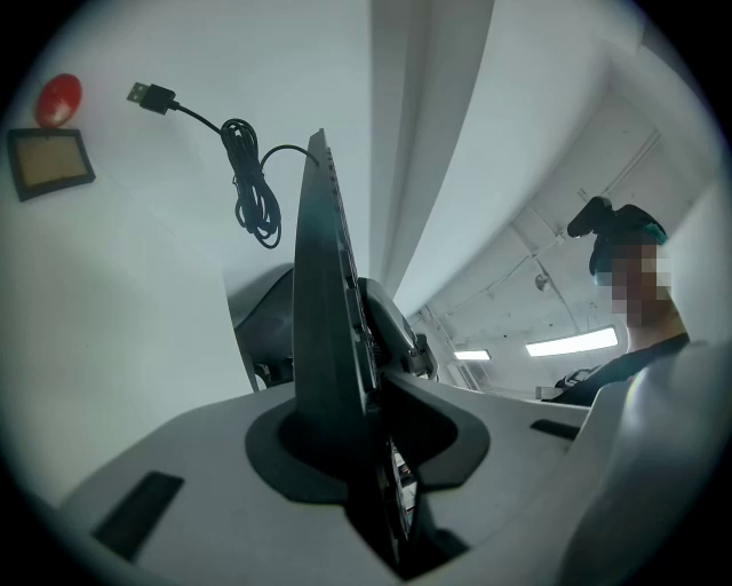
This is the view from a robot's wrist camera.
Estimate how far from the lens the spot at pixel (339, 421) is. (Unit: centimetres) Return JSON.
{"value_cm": 6.3}
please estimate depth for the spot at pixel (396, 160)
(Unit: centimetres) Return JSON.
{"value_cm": 37.7}
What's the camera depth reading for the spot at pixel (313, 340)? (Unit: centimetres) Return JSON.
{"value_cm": 8.1}
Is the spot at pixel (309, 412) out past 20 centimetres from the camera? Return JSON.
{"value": false}
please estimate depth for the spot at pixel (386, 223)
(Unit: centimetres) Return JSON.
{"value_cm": 62.2}
